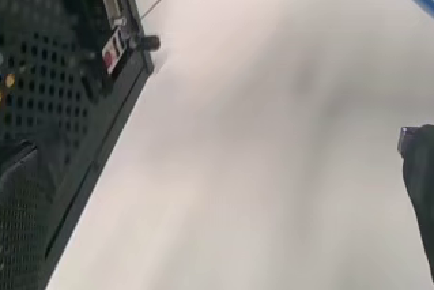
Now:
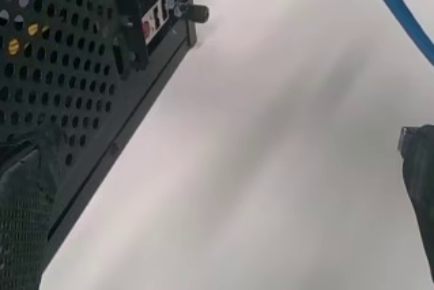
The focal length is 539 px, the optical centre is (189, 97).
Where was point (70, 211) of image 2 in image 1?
[66, 221]
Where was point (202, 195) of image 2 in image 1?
[177, 189]
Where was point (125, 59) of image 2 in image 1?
[93, 86]
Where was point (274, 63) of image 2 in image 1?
[223, 73]
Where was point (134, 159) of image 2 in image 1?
[115, 173]
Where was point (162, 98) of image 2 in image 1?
[132, 119]
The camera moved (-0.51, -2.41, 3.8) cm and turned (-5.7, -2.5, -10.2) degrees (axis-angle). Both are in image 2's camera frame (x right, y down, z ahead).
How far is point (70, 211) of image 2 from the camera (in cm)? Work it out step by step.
Match in image 1: (66, 221)
Lens distortion: small
Corrected for the turn = (66, 221) rotated by (5.7, 2.5, 10.2) degrees = (77, 144)
Disparity in y = 144 - 211 = -67 px
Pixels from centre = 144 - 97 = 47 px
Depth = (focal length * move down - pixels from centre * move ahead) / disparity = (539 * (-2.41) - 47 * 3.8) / (-67) = (-1298.99 - 178.6) / (-67) = -1477.59 / (-67) = 22.1 cm
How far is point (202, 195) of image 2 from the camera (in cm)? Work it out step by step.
Match in image 1: (177, 189)
Lens distortion: small
Corrected for the turn = (177, 189) rotated by (5.7, 2.5, 10.2) degrees = (189, 133)
Disparity in y = 133 - 195 = -62 px
Pixels from centre = 133 - 97 = 36 px
Depth = (focal length * move down - pixels from centre * move ahead) / disparity = (539 * (-2.41) - 36 * 3.8) / (-62) = (-1298.99 - 136.8) / (-62) = -1435.79 / (-62) = 23.2 cm
